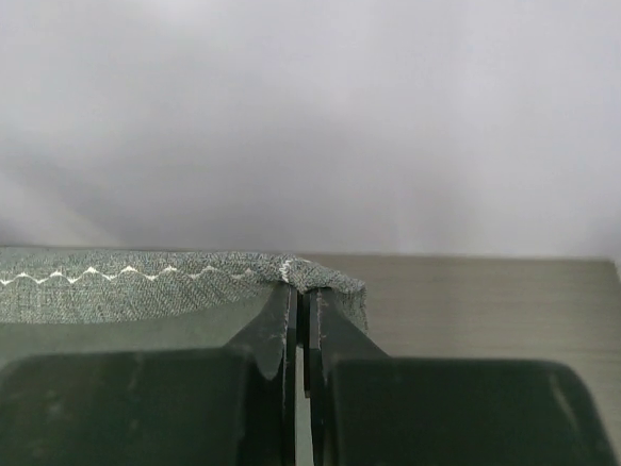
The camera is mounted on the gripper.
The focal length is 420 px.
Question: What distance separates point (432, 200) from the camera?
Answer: 52.4 centimeters

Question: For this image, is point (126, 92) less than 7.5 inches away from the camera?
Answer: no

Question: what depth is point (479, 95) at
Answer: 38.2 centimeters

